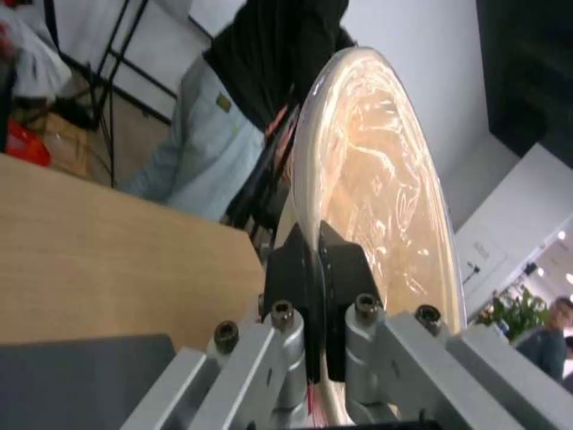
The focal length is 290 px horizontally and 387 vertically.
From the viewpoint, the surface at [82, 37] is farther than the surface at [182, 155] by approximately 97.4 cm.
Relative to the camera, the surface at [165, 112] sits at a depth of 254.2 cm.
Straight-line distance, the surface at [165, 112] to the surface at [403, 349]: 279.3 cm.
The surface at [82, 37] and the surface at [76, 76] sit about 24.2 cm from each other.
From where the picture was taken, the surface at [403, 349] is about 7.8 cm away.
As the crow flies, the surface at [242, 192] to the surface at [108, 257] is 74.0 cm.
Between the surface at [76, 76] and the surface at [242, 192], the one that lies farther from the camera is the surface at [76, 76].
The camera depth at the surface at [108, 257] is 46.5 cm.
